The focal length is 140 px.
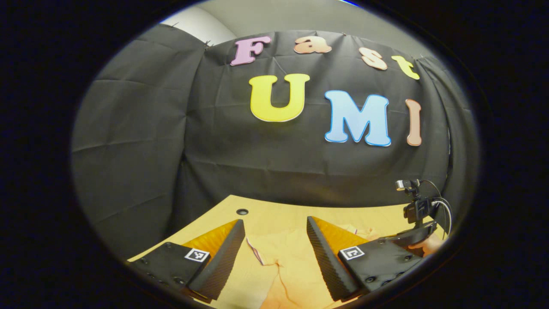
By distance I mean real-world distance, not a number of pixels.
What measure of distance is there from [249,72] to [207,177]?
85.2cm

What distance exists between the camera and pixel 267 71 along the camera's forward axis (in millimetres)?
705

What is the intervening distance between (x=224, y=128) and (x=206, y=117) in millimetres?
192

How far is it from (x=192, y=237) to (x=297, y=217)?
0.44 metres

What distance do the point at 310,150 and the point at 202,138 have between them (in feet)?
2.31

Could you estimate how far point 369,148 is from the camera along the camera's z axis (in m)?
0.60

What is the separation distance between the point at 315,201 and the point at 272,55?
1.10m

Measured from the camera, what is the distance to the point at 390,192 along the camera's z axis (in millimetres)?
580

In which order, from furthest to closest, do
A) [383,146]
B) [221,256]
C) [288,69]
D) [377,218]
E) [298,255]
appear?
[288,69] > [383,146] > [377,218] > [298,255] > [221,256]

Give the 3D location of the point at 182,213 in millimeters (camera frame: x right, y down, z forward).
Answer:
(-731, 497, 830)

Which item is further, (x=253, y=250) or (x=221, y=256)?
(x=253, y=250)

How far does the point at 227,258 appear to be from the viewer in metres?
0.08

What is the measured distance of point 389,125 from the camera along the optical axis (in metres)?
0.56

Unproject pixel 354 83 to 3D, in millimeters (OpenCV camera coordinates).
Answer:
(461, -496, 581)

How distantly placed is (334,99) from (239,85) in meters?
0.60

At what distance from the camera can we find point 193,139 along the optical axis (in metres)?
0.86

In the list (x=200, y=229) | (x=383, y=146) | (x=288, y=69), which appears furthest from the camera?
(x=288, y=69)

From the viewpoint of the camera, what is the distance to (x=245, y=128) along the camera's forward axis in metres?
0.76

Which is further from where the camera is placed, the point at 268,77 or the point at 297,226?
the point at 268,77

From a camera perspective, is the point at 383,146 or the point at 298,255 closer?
the point at 298,255

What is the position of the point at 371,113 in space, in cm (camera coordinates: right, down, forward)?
(52.7, -27.7, 57.8)

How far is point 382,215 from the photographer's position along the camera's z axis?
46.9 cm

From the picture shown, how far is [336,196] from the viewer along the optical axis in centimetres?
67.1
